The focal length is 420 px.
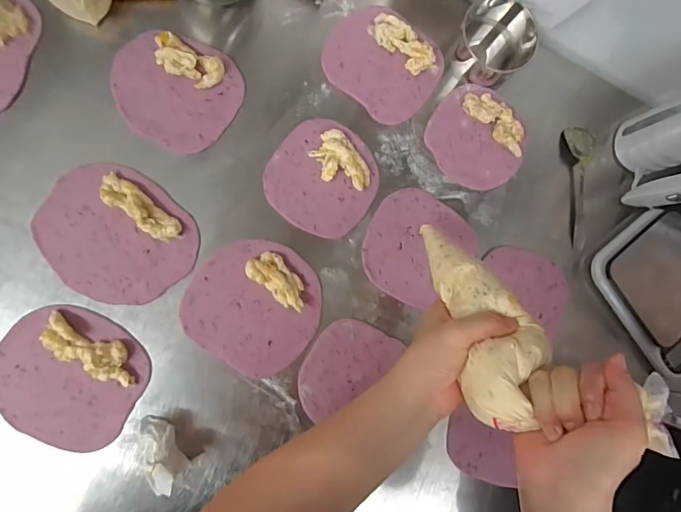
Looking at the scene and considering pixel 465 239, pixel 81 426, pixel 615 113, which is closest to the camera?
pixel 81 426

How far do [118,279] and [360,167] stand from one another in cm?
30.3

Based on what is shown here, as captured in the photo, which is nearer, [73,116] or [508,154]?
[73,116]

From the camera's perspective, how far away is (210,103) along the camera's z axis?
492 millimetres

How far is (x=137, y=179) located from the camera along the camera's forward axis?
0.472 metres

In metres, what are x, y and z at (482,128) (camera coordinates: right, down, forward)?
(0.185, -0.166, 0.548)

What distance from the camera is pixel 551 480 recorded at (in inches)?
11.66

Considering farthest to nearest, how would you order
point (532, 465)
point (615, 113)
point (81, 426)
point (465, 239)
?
point (615, 113) → point (465, 239) → point (81, 426) → point (532, 465)

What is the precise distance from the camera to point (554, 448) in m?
0.301

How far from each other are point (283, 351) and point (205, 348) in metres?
0.087

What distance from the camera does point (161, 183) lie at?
479mm

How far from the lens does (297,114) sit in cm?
51.7

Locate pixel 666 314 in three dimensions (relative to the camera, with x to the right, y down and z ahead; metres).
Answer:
(0.429, 0.077, 0.553)

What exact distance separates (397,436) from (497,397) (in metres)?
0.084

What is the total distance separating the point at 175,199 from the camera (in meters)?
0.480

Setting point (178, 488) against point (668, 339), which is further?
point (668, 339)

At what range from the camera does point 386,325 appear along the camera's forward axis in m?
0.519

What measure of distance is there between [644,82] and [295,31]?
0.490m

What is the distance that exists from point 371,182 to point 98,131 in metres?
0.323

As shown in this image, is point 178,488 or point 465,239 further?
point 465,239

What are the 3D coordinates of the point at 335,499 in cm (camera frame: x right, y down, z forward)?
(-0.4, 18.6, 32.2)

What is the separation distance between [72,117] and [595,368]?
0.580 meters

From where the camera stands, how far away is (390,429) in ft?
1.097
